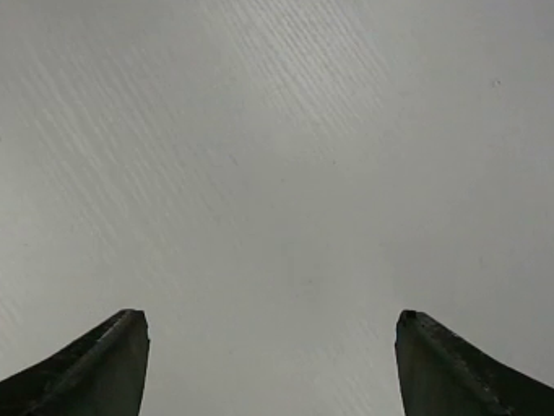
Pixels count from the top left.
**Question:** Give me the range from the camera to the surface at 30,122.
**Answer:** roughly 30.1 cm

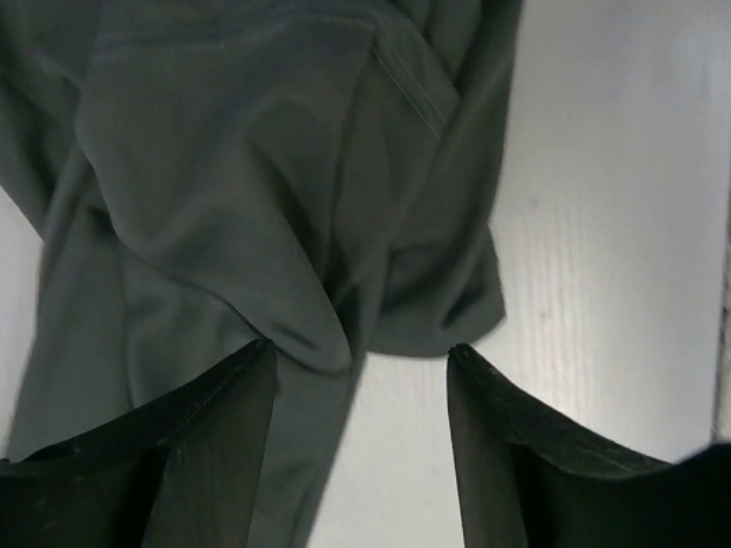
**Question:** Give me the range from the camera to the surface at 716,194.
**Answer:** roughly 24.6 cm

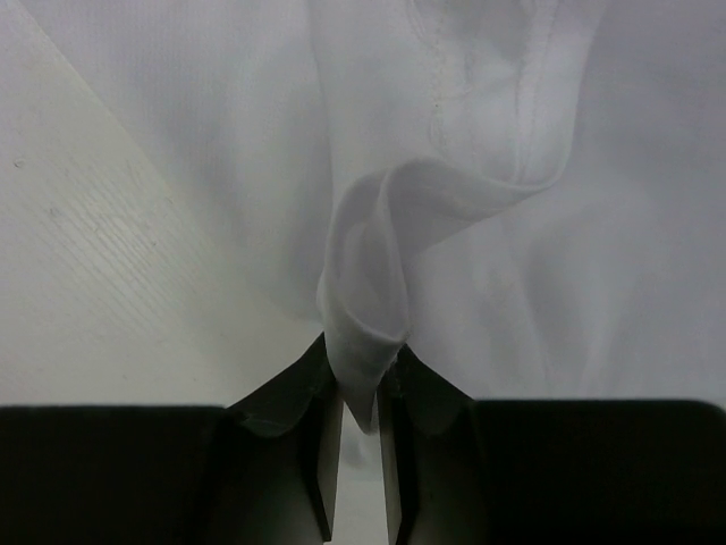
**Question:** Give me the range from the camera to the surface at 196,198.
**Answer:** roughly 14.3 cm

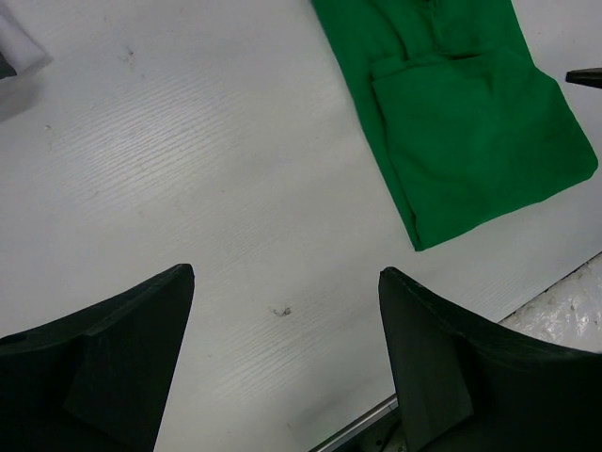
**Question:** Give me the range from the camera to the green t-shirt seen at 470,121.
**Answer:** roughly 36.7 cm

